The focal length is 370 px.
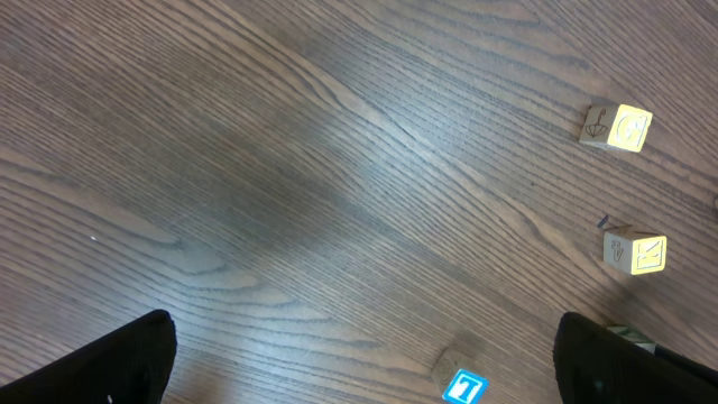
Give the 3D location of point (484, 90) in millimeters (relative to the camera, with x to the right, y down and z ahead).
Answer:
(95, -87, 280)

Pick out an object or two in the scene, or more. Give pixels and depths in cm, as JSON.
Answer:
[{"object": "blue block", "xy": [465, 386], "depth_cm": 29.5}]

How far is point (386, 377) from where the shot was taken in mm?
320

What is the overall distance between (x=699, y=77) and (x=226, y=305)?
432 mm

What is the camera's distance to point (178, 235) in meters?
0.272

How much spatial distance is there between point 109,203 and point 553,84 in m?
0.349

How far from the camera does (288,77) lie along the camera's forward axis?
0.854ft

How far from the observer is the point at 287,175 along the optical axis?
0.897 feet

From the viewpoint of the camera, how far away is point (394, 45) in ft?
0.870

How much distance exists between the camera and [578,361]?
0.079m

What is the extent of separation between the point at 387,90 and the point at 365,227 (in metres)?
0.106

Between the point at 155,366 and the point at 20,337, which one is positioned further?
the point at 20,337

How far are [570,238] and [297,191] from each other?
0.777ft

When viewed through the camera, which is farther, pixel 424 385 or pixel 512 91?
pixel 424 385

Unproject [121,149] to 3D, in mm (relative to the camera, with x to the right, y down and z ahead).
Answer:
(-170, -38, 256)

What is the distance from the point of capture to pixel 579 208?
1.019 ft

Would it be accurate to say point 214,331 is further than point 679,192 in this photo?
No

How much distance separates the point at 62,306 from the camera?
0.894ft
